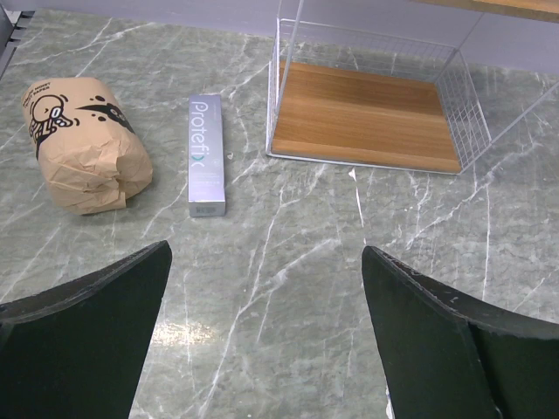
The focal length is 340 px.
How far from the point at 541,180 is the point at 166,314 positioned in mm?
605

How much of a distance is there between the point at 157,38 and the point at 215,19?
0.344 ft

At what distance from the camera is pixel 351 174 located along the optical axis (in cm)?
49.5

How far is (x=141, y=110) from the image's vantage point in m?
0.487

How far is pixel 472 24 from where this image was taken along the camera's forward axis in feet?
2.014

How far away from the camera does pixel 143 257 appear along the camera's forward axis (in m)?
0.123

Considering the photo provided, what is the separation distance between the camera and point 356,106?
543 mm

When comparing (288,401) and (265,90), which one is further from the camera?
(265,90)

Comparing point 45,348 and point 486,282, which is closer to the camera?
point 45,348

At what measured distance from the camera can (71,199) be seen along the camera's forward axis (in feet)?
1.154

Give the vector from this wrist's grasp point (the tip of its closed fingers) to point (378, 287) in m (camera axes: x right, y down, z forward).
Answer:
(0.042, 0.010, -0.026)

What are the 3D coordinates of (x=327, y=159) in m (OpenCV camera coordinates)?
(0.070, -0.076, 0.494)

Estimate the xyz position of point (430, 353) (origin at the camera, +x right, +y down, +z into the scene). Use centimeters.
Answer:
(3.7, 3.4, 8.2)

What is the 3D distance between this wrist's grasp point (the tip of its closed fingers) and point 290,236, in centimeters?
28.5

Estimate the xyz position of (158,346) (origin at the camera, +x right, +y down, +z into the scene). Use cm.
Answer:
(-12.4, 13.9, 35.2)

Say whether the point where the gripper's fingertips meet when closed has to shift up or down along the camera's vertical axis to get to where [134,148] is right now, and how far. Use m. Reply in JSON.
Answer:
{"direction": "up", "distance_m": 0.083}

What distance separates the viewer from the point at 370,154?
50.2 cm

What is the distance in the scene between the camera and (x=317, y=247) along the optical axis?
0.432m

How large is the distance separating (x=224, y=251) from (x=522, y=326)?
1.196ft

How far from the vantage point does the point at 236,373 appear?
352 mm

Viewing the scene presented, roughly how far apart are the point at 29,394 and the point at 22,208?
1.350 feet

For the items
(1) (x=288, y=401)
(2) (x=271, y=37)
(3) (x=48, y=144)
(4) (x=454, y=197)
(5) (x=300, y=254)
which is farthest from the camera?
(2) (x=271, y=37)

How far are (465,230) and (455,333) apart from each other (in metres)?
0.471

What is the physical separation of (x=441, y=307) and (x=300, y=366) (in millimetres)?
318

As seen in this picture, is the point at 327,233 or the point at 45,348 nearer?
the point at 45,348

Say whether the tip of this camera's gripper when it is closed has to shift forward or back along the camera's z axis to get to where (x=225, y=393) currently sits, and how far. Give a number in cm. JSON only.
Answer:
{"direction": "forward", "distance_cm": 19.3}

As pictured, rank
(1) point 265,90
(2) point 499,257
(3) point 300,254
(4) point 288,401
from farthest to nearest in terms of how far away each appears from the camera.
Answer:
1. (1) point 265,90
2. (2) point 499,257
3. (3) point 300,254
4. (4) point 288,401
